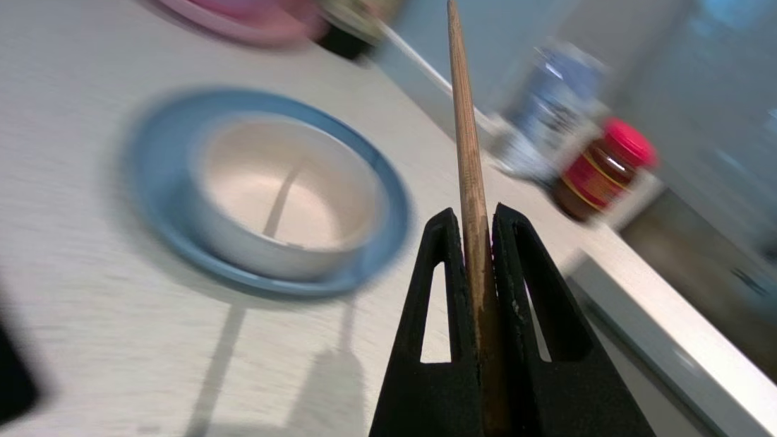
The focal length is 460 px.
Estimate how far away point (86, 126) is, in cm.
31.7
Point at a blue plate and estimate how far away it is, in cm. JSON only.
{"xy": [171, 128], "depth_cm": 33.0}
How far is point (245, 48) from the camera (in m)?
0.494
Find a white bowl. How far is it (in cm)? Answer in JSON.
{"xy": [290, 211], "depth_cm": 34.5}
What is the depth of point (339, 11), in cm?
54.8
